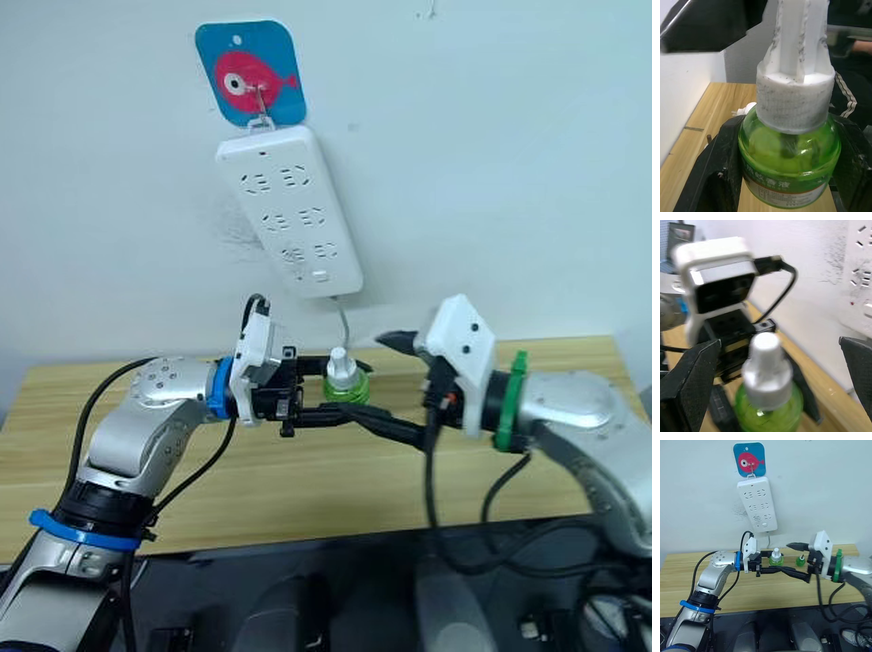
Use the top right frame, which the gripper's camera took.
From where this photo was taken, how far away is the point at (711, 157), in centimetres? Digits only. 6.0
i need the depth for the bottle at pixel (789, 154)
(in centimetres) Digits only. 5.9
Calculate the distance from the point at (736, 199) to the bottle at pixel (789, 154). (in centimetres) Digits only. 2.6
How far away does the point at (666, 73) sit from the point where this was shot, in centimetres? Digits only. 32.9
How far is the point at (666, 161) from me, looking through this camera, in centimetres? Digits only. 32.6
